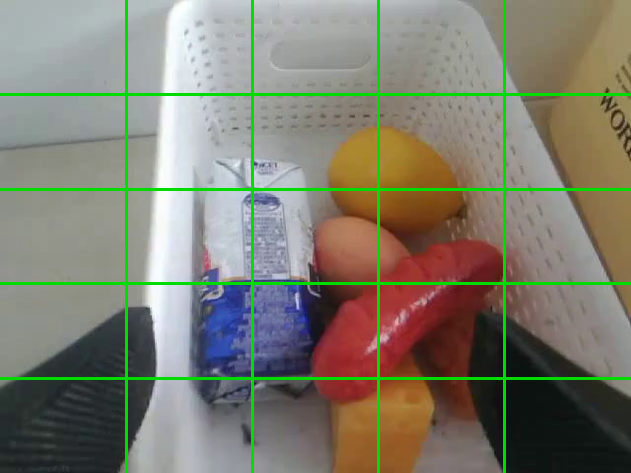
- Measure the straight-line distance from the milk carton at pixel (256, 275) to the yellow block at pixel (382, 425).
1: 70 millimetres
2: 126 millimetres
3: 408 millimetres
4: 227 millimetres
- 1
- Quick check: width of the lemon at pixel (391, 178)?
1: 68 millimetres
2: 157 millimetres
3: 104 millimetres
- 1
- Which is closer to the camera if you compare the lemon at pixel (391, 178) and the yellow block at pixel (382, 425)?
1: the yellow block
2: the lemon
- 1
